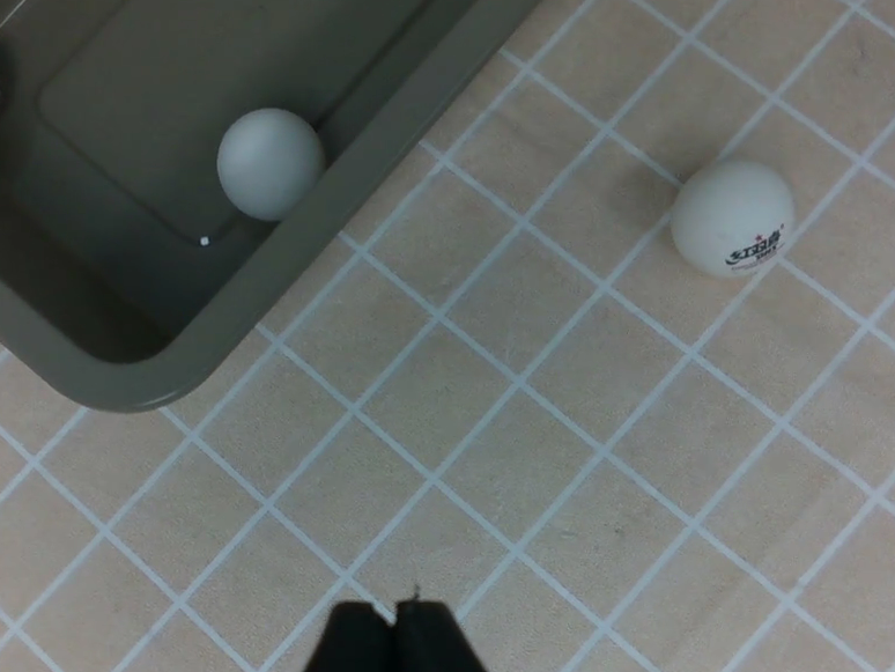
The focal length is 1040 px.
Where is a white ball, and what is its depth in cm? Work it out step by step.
Location: (736, 201)
Endpoints: (692, 176), (772, 257)
Apparent span = sqrt((772 - 692)**2 + (257 - 176)**2) = 114 px
Physical span ~ 3.8 cm
Depth = focal length * physical span / apparent span = 1040 * 3.8 / 114 = 34.7 cm
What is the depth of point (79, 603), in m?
0.386
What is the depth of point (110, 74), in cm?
42.3
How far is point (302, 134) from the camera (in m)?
0.375
